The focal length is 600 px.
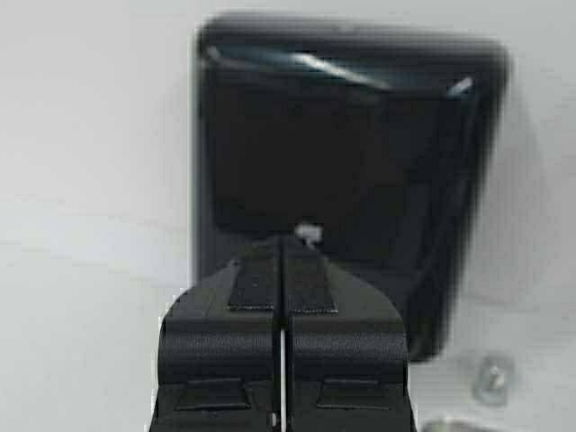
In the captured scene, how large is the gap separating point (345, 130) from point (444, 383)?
0.384 metres

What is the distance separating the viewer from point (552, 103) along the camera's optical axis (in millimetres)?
639

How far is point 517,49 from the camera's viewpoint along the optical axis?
62.8cm

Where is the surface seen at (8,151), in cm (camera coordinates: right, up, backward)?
(-43.2, 12.5, -90.9)

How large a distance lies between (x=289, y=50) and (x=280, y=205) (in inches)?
5.85

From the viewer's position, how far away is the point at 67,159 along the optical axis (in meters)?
0.876

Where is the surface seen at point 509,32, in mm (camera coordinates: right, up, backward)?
(229, 210, -625)

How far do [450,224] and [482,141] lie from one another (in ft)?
0.273

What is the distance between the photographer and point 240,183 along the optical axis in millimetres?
603

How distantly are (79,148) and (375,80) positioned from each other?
505 mm

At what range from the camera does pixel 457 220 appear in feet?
1.868

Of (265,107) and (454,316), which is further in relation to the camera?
(454,316)

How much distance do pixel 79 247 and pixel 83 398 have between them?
1.027 ft

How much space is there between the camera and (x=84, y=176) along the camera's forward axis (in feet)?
2.880

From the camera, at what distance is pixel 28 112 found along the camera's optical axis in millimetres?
865

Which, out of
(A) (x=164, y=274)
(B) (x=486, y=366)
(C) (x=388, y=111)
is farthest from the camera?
(A) (x=164, y=274)

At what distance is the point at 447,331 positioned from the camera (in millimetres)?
636

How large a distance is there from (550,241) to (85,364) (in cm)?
58.1

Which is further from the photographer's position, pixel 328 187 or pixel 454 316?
pixel 454 316

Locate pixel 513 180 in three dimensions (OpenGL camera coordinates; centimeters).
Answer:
(25.4, 6.0, -68.3)

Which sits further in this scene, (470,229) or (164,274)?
(164,274)

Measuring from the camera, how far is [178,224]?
857 mm

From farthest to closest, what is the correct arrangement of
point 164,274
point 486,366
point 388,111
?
point 164,274
point 486,366
point 388,111
